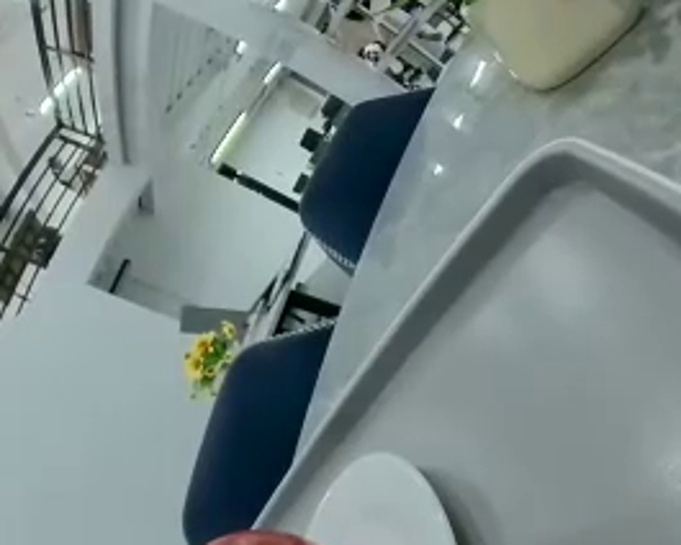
### Need depth of the spot at pixel 433,327 from the camera. Answer in m. Answer in a sentence.
It's about 0.19 metres away.

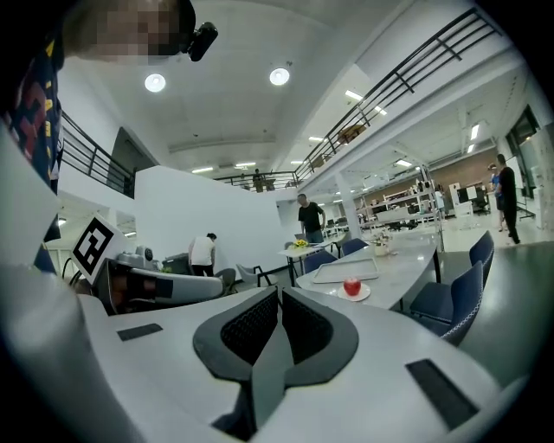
### Need depth of the spot at pixel 215,175 from the camera. Answer in m. Answer in a sentence.
It's about 6.39 metres away.

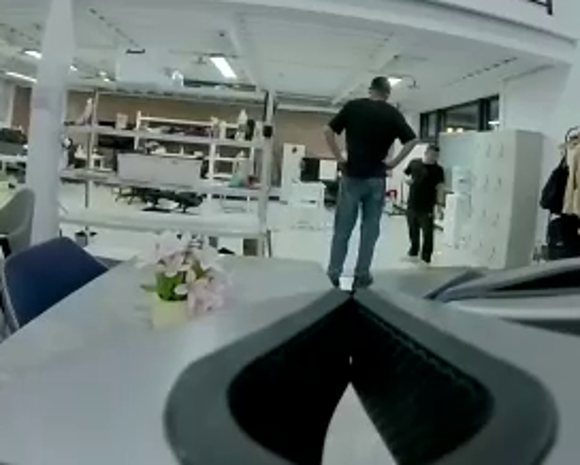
### Need depth of the spot at pixel 73,274 from the camera. Answer in m. Answer in a sentence.
It's about 0.87 metres away.

